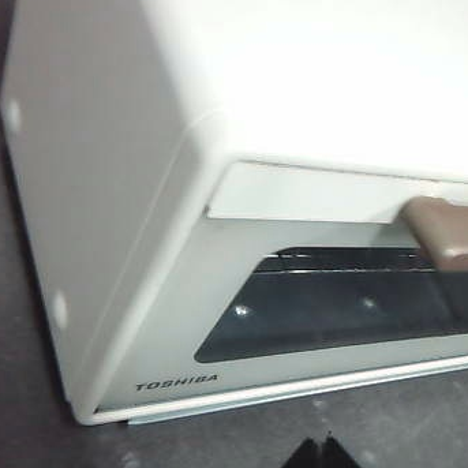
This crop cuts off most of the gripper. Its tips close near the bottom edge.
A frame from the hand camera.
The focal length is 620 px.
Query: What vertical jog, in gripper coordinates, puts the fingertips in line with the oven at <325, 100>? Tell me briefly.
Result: It's 2.5 inches up.
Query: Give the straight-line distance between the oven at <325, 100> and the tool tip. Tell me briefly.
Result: Looks like 4.6 inches.
